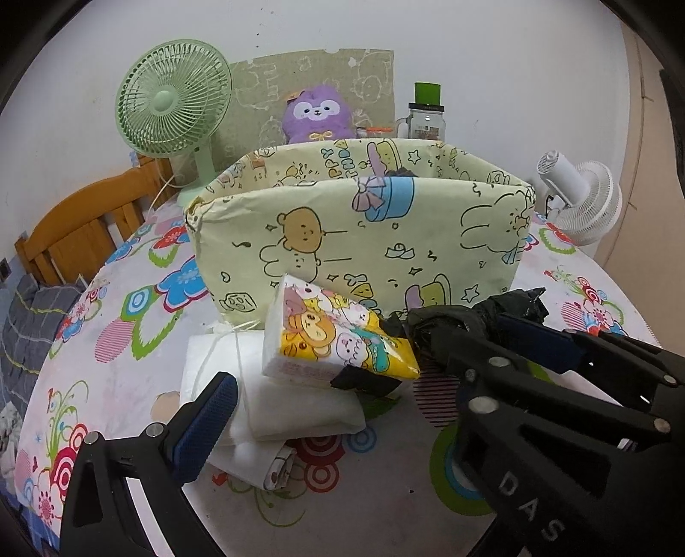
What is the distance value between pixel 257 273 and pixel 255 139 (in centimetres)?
54.2

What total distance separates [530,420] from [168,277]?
0.306 meters

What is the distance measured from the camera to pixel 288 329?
0.100m

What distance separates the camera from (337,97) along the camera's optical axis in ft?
1.414

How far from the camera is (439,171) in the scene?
0.739 feet

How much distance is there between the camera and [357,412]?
11.6cm

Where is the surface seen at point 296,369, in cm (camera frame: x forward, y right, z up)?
(10.3, -2.0, -2.9)

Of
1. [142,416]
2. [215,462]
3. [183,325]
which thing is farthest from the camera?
[183,325]

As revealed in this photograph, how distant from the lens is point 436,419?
12.5 centimetres

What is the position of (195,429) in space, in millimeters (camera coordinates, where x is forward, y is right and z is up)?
(69, -49, -43)

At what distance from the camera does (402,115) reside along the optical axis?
50.3cm

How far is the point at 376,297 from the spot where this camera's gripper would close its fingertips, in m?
0.045

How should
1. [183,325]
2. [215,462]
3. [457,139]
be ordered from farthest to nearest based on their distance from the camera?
[457,139] > [183,325] > [215,462]

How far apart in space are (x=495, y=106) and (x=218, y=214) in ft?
2.482

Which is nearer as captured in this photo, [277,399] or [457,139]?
[277,399]

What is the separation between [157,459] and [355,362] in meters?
0.084

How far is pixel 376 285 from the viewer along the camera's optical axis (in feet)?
0.474

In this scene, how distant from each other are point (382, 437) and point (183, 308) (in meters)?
0.191

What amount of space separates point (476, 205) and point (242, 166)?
0.178 metres

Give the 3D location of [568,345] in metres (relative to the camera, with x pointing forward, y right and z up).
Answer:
(0.085, 0.100, -0.021)

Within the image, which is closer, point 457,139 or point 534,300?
point 534,300

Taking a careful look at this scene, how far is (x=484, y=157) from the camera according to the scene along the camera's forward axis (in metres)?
0.581

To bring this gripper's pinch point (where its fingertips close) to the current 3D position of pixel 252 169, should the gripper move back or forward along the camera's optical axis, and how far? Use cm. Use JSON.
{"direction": "forward", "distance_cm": 7.3}

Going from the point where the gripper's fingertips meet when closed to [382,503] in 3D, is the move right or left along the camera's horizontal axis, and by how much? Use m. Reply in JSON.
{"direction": "right", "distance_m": 0.018}

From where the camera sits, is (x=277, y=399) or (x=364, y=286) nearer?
(x=277, y=399)

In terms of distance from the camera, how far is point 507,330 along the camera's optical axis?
12.0 cm

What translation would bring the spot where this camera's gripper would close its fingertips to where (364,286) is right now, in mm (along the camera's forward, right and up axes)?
(14, 11, 42)
